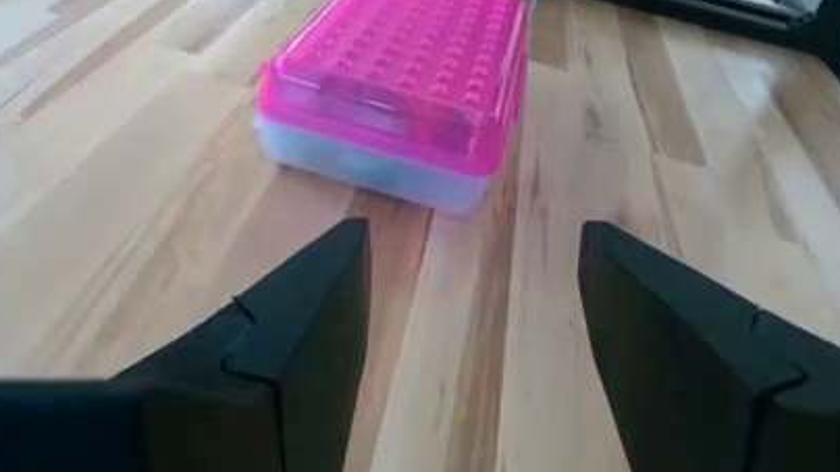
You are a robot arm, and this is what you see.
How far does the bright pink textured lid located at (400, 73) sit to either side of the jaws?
2.4 cm left, roughly.

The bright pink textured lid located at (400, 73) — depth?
Looks like 34.4 cm.

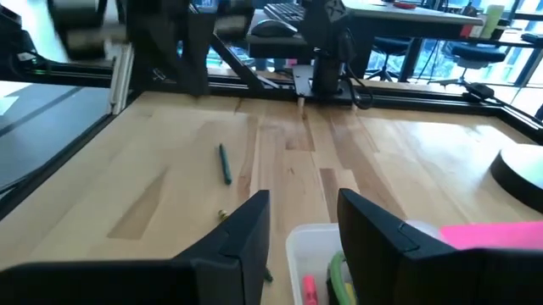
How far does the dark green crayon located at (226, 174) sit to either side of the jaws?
7.1 cm left, roughly.

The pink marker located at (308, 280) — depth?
Looks like 21.8 cm.

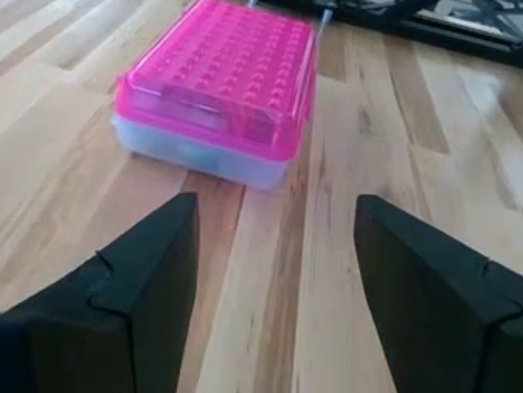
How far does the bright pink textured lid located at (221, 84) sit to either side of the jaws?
2.4 cm left, roughly.

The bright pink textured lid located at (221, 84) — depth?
Looks like 34.3 cm.

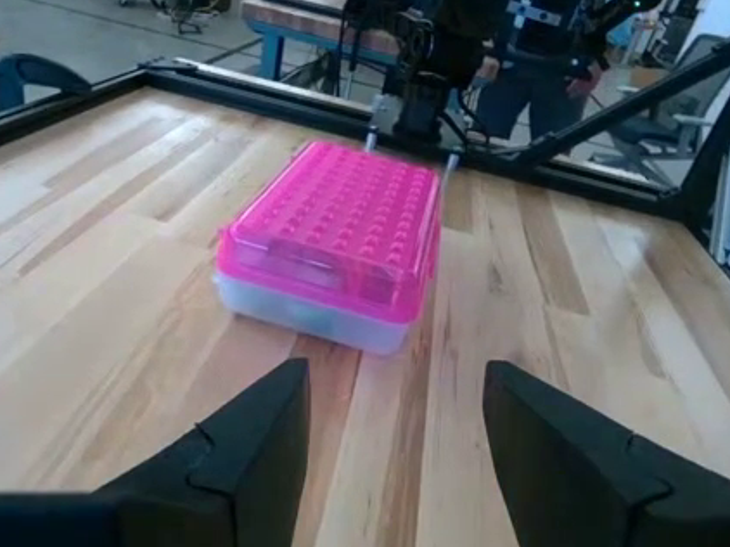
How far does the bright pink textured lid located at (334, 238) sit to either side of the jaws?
2.4 cm left, roughly.

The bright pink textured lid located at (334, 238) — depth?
Looks like 34.4 cm.

